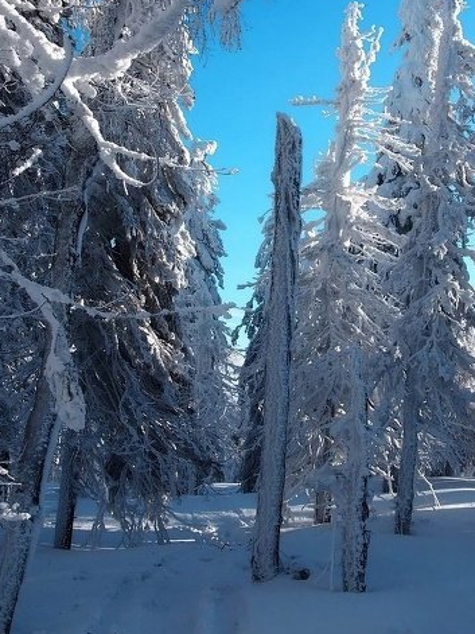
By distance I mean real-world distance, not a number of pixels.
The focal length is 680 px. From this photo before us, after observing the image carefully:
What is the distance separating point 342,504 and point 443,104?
1026cm

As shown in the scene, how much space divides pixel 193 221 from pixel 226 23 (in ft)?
67.2

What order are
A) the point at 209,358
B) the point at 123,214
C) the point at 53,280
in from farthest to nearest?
the point at 209,358 > the point at 123,214 > the point at 53,280

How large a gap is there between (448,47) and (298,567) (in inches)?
508

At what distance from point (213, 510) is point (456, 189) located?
41.3 ft

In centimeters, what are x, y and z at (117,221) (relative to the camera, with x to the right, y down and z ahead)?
(-206, -167, 1192)

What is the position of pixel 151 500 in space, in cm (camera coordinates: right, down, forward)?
(-149, 319, 1267)

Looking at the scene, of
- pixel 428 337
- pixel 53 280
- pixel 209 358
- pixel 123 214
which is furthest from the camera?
pixel 209 358

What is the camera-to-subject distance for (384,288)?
18.5 m

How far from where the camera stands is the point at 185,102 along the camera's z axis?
9.95 m

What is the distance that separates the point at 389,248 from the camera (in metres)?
21.2

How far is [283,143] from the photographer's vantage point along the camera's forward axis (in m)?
13.7

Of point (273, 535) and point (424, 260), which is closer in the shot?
point (273, 535)

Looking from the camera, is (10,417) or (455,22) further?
(455,22)

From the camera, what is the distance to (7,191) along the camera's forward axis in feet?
31.8

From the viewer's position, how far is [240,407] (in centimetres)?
2758

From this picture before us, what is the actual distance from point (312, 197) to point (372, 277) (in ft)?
8.91

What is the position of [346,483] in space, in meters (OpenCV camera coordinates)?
(2.05, 3.08, 12.96)

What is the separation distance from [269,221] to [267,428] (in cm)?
791

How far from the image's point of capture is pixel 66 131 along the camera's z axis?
963cm

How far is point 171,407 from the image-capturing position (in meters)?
12.8

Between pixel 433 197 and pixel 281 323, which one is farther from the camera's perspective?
pixel 433 197

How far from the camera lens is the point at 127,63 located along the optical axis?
329 centimetres
